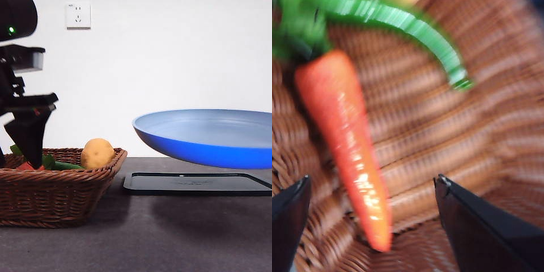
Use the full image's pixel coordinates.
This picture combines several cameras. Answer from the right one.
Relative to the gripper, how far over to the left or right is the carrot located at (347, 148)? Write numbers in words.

left by two centimetres

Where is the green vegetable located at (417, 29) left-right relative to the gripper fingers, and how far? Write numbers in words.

right by three centimetres

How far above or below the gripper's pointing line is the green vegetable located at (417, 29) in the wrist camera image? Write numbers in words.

up by seven centimetres

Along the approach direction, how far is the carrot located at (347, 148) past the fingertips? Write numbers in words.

six centimetres

